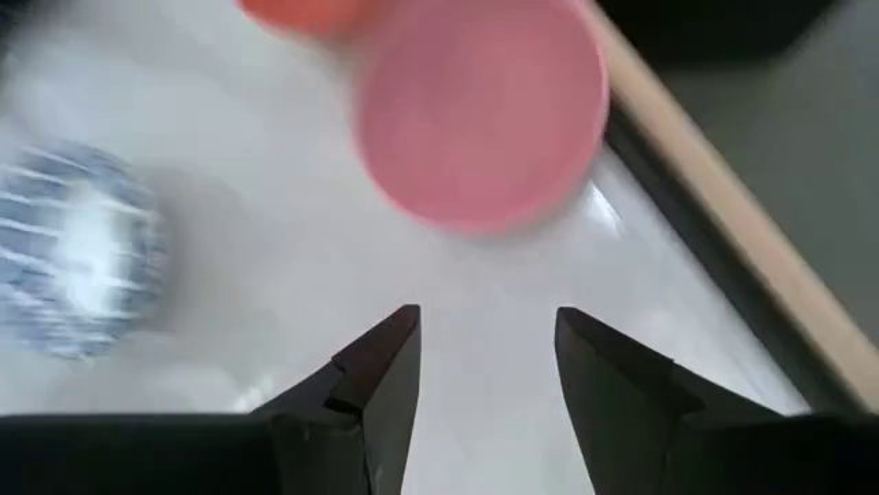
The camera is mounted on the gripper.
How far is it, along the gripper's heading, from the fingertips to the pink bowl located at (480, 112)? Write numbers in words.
twenty-four centimetres
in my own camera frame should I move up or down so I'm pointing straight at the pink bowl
up
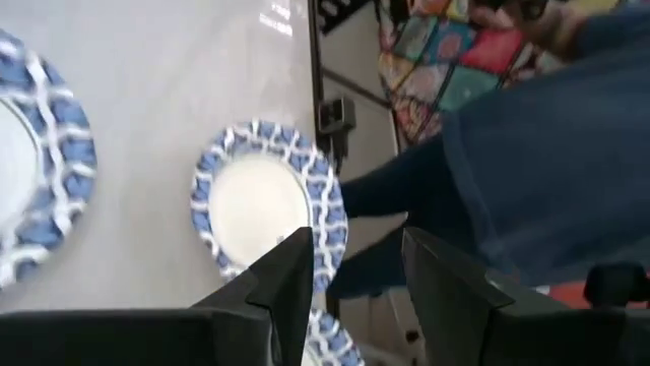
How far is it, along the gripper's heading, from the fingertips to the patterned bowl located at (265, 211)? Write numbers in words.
twenty-two centimetres
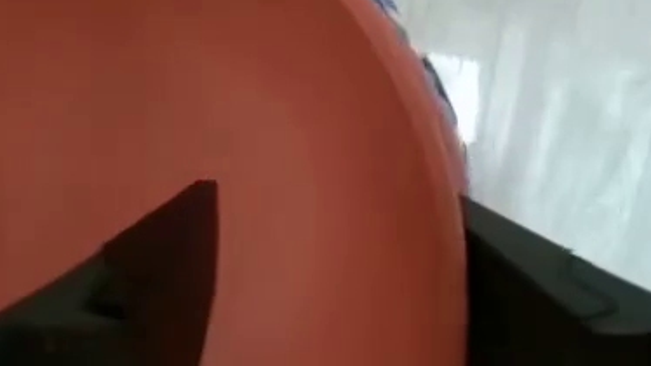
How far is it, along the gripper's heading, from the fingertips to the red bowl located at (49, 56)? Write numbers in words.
two centimetres
